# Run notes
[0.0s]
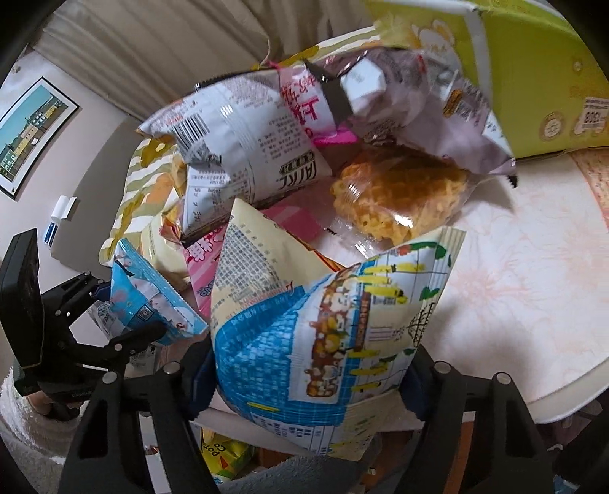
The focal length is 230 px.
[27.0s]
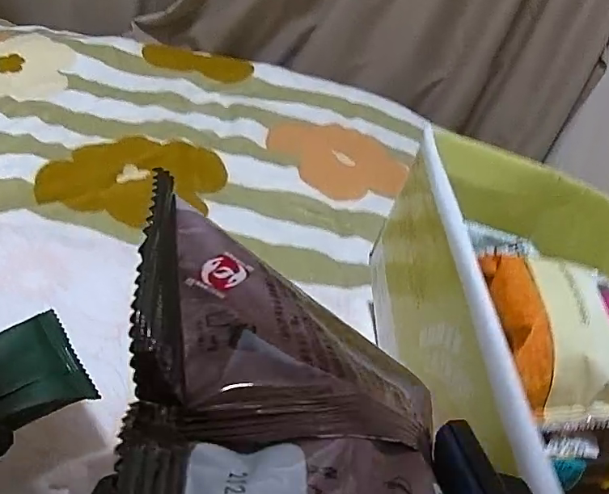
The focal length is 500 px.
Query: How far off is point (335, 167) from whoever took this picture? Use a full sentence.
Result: Point (335, 167) is at a depth of 91.1 cm.
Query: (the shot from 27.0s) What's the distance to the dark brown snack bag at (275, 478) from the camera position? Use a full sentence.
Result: Looking through the camera, the dark brown snack bag at (275, 478) is about 7.7 cm away.
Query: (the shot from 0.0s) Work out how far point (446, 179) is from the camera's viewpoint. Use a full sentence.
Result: The camera depth at point (446, 179) is 12.8 cm.
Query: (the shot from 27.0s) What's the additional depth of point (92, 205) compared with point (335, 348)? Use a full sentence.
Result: Subtracting the depth of point (335, 348) from that of point (92, 205) gives 52.1 cm.
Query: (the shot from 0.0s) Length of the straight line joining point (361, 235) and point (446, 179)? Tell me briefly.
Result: Straight-line distance, point (361, 235) to point (446, 179): 7.2 cm.
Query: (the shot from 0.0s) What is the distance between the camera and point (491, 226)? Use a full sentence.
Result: Relative to the camera, point (491, 226) sits at a depth of 10.9 cm.
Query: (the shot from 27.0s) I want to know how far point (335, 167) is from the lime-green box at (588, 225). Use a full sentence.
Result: In the real scene, point (335, 167) and the lime-green box at (588, 225) are separated by 58.4 cm, point to point.
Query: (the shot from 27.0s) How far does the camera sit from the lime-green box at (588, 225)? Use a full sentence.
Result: Relative to the camera, the lime-green box at (588, 225) sits at a depth of 37.1 cm.
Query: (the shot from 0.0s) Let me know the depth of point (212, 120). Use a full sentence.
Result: Point (212, 120) appears at a camera distance of 11.7 cm.
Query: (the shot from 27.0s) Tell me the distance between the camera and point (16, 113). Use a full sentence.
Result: The distance from the camera to point (16, 113) is 75.1 cm.
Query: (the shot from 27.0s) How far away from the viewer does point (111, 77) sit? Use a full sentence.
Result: The distance between the camera and point (111, 77) comes out to 94.0 cm.
